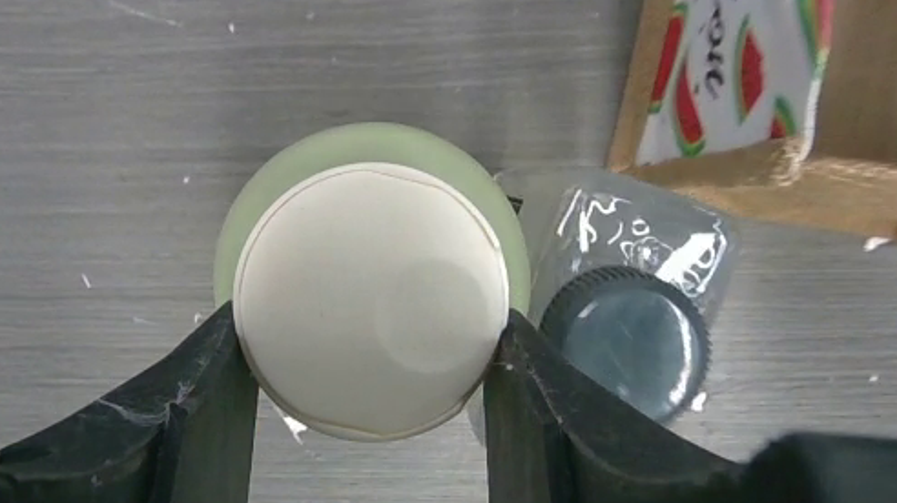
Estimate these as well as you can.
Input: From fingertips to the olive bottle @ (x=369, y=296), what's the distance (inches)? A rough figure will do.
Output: 1 inch
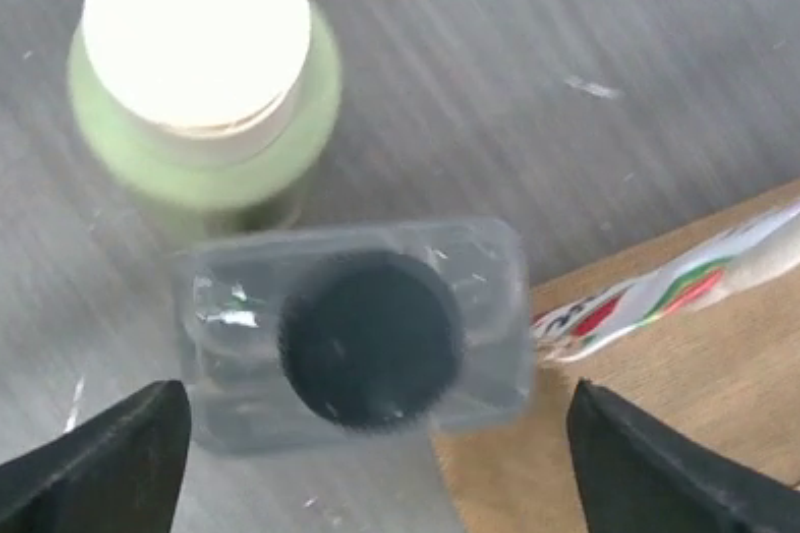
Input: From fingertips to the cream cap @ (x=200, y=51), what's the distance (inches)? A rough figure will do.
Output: 3 inches
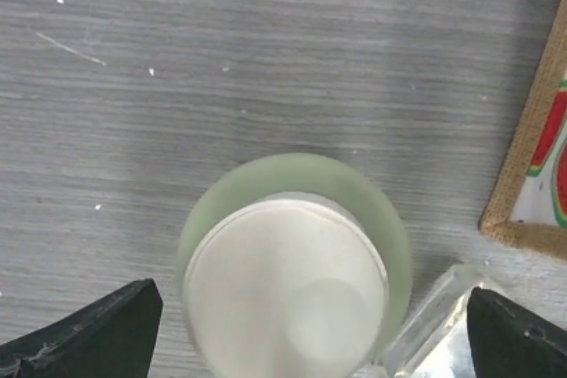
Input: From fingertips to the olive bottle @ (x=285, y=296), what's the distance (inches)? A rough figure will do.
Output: 1 inch
